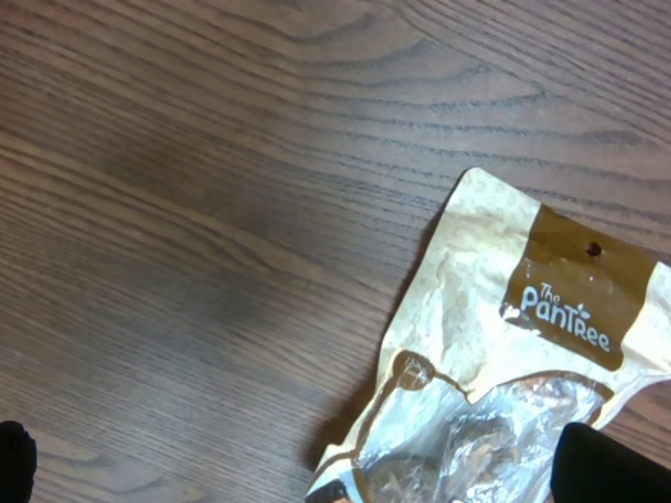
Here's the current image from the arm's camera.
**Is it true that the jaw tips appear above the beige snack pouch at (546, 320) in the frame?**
no

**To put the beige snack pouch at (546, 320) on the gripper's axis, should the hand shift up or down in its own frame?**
down

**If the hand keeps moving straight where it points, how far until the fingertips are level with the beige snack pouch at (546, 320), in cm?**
13.9 centimetres

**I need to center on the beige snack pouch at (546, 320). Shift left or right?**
right

